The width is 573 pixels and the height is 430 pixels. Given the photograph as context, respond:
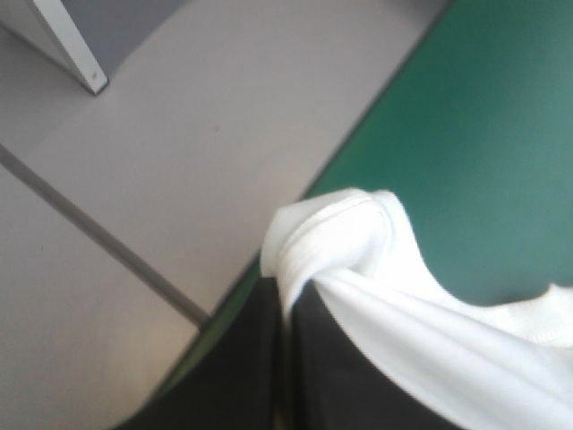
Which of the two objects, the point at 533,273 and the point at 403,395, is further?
the point at 533,273

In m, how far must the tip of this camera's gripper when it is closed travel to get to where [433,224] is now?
0.148

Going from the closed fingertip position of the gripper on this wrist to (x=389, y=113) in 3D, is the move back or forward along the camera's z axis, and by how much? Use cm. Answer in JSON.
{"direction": "forward", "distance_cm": 14.9}

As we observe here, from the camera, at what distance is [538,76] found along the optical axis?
0.930 feet

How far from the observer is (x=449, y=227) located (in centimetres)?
24.3

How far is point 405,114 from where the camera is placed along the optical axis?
269 mm

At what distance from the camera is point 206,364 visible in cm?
7.7

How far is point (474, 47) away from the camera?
0.947ft

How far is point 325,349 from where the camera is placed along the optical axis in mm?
81

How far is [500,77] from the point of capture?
0.281m

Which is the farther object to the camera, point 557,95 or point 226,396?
point 557,95

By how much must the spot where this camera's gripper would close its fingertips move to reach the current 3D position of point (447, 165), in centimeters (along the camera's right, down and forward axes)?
(9.3, -4.8, 13.7)

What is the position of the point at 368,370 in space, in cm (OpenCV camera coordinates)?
(1.4, 3.0, 7.5)

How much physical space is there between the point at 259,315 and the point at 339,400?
32mm

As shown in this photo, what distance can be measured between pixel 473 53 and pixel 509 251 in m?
0.130

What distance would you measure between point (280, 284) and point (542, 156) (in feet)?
0.723

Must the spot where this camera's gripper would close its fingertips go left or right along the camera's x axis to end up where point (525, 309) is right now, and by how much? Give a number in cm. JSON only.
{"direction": "right", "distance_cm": 11.8}

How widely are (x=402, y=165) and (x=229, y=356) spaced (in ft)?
0.651

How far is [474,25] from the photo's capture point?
0.970 feet

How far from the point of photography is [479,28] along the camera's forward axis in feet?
0.967

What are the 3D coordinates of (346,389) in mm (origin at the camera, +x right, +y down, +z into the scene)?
(10, 30, 69)

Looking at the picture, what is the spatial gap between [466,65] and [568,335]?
0.166 m

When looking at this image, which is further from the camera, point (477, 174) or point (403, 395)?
point (477, 174)

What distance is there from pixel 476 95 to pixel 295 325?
0.234 m

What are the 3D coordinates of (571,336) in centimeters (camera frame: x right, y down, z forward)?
(13.8, 6.9, 21.4)
